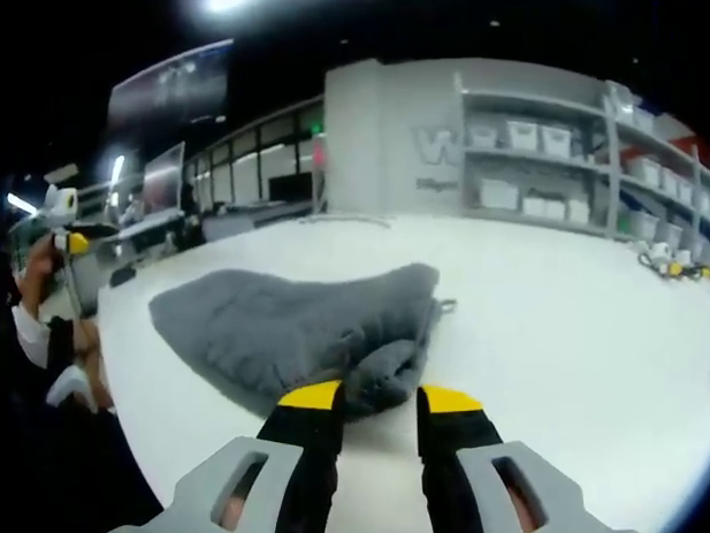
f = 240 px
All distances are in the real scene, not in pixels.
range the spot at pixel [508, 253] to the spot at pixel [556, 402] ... 43.1 centimetres
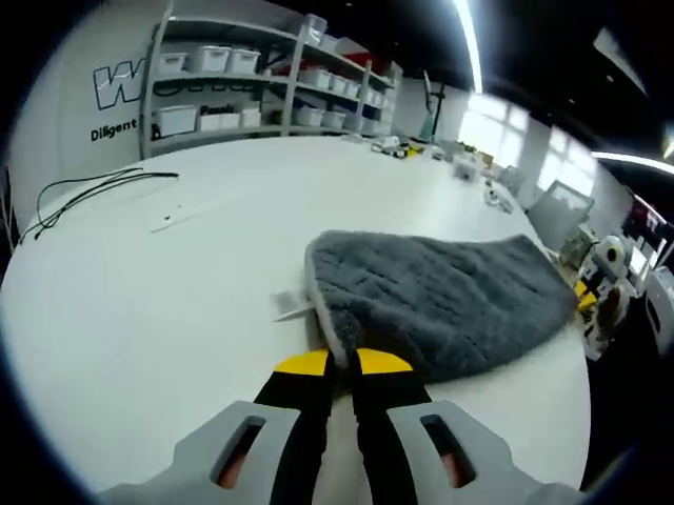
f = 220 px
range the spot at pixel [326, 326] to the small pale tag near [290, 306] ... 6.2 centimetres
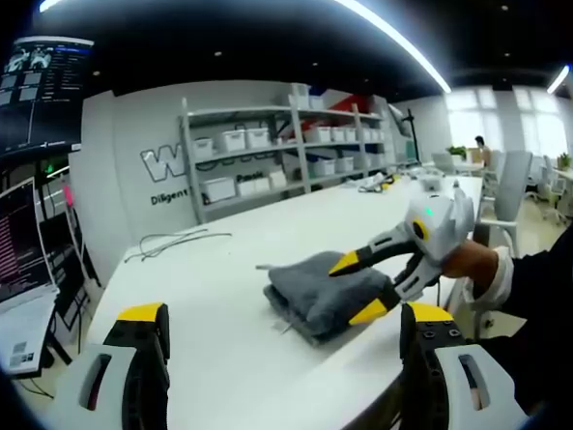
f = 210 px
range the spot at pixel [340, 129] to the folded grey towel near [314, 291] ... 414.5 centimetres
